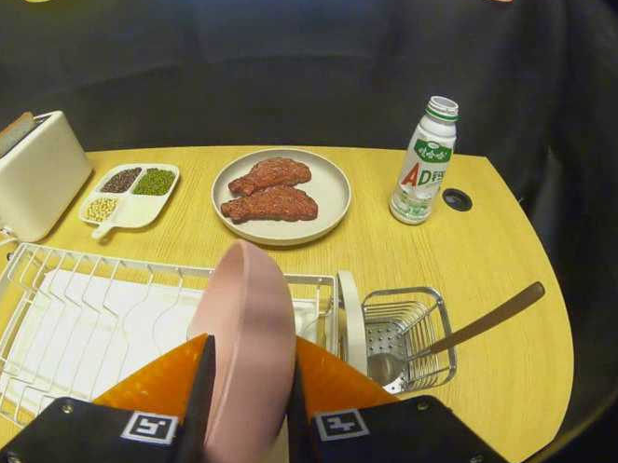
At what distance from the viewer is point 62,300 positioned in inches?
12.11

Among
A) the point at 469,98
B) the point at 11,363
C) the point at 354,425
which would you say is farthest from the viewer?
the point at 469,98

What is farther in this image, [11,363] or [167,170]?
[167,170]

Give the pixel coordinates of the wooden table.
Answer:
[508, 373]

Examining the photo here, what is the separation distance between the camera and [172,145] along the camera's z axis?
0.600 meters

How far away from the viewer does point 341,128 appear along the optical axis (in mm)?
565

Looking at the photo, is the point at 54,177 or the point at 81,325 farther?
the point at 54,177

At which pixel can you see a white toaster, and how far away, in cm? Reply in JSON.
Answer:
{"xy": [28, 171], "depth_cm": 32.4}

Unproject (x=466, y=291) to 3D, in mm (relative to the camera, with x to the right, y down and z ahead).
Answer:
(205, 87, 348)

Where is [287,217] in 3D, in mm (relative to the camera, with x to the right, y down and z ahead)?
(-29, -22, 418)

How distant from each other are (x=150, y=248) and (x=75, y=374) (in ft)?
0.760

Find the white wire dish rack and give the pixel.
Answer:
[51,317]

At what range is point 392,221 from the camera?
43.0 centimetres

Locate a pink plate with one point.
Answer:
(247, 335)

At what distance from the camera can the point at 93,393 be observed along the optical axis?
0.231 m

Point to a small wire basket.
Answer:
(420, 326)

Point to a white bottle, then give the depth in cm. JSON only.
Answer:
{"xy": [424, 163], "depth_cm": 33.9}

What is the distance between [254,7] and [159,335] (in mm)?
584

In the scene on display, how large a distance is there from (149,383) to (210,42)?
0.574 metres

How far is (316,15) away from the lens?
38.8 cm

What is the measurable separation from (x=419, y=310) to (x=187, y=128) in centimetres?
56.9

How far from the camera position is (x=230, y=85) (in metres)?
0.495

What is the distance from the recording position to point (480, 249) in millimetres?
393
